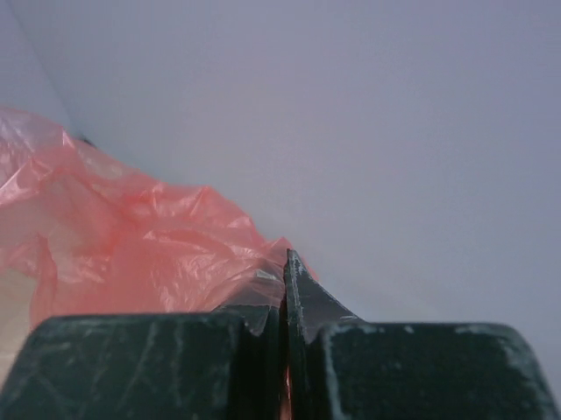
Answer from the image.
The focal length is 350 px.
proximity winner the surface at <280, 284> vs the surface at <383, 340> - the surface at <383, 340>
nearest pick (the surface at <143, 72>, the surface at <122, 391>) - the surface at <122, 391>
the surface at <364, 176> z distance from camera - 33 cm
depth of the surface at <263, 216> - 49 cm
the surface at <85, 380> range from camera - 3 cm
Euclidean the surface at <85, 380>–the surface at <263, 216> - 46 cm
